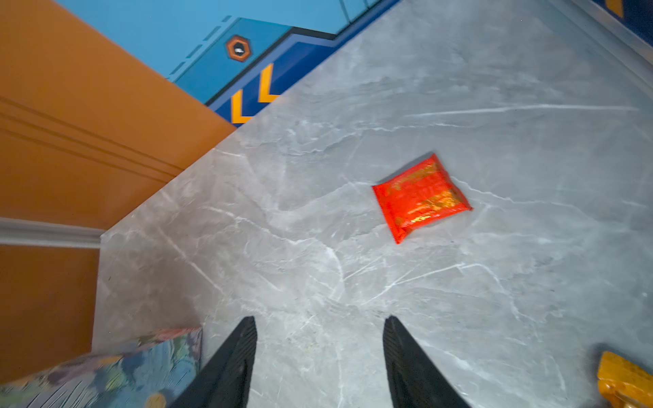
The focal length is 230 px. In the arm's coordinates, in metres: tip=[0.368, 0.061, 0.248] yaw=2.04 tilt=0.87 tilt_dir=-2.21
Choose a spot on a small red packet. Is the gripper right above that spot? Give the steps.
Small red packet: pixel (420, 197)
Where the gripper would land: (406, 292)
Offset right in the picture ≈ 0.031 m
Offset up in the picture ≈ 0.108 m
Picture right, in the arm's axes = (cos(yaw), sin(yaw)) = (cos(2.04), sin(2.04)) = (-0.452, 0.892)
Picture up, in the arm's axes = (-sin(yaw), cos(yaw)) = (-0.892, -0.452)
Move = offset right × picture right + offset up × picture up = 0.031 × (-0.452, 0.892) + 0.108 × (-0.892, -0.452) = (-0.110, -0.021) m
New position = tip + move = (0.368, 0.061) + (-0.110, -0.021) = (0.258, 0.040) m
Length of the move = √((-0.110)² + (-0.021)²) = 0.112 m
Lined up (within 0.02 m)? 0.112 ≥ 0.02, so no
